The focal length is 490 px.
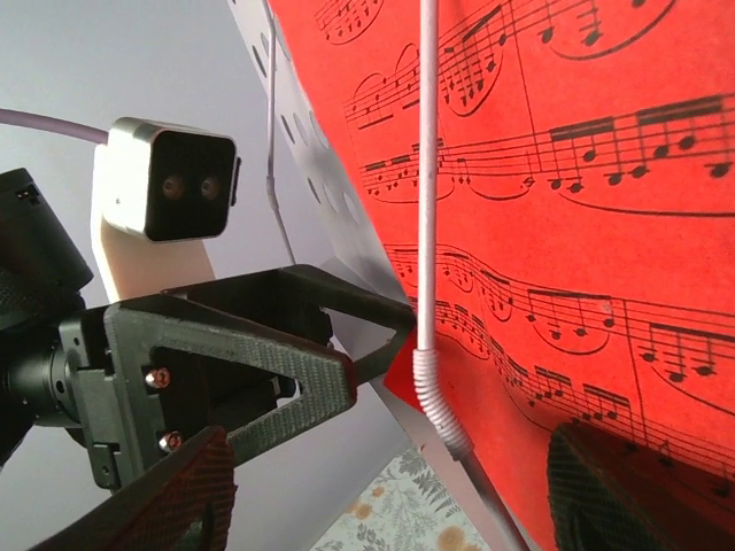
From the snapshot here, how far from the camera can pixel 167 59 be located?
0.68 meters

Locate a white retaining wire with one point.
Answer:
[426, 172]

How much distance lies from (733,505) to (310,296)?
0.17 metres

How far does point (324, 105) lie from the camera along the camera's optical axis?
15.4 cm

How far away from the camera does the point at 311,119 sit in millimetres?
245

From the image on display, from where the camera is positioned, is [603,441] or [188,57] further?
[188,57]

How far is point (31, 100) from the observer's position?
0.61 m

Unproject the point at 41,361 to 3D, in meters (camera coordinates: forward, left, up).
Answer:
(0.229, 0.149, -0.039)

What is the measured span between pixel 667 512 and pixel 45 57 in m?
0.76

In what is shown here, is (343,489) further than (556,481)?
Yes

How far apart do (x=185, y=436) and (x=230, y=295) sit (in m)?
0.06

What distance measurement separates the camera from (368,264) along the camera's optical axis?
0.28 m

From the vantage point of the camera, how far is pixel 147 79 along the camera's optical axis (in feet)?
2.21

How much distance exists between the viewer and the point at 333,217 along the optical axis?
30.2 centimetres

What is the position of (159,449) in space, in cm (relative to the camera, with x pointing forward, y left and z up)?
(15.7, 6.6, -5.5)

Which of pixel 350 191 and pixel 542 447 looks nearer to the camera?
pixel 542 447

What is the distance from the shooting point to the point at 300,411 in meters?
0.14

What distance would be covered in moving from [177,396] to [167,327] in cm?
2.5
